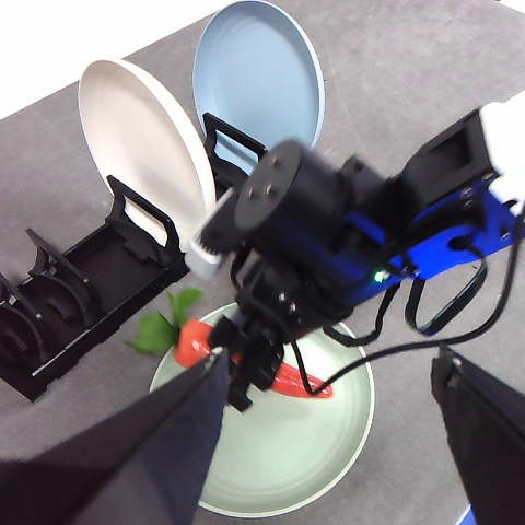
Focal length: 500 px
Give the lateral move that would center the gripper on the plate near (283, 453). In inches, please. I'd say 1.6 in to the left.
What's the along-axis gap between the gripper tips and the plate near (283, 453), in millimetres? The plate near (283, 453): 231 mm.
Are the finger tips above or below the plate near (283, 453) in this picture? In the picture, the finger tips are above the plate near (283, 453).
